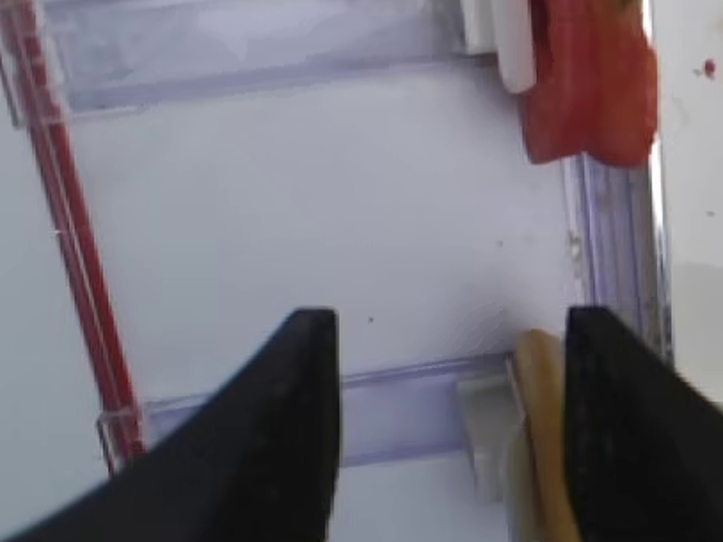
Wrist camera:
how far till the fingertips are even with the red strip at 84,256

Approximately 15.1 cm

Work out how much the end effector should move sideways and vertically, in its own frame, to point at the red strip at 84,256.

11.7 cm left, then 5.9 cm down

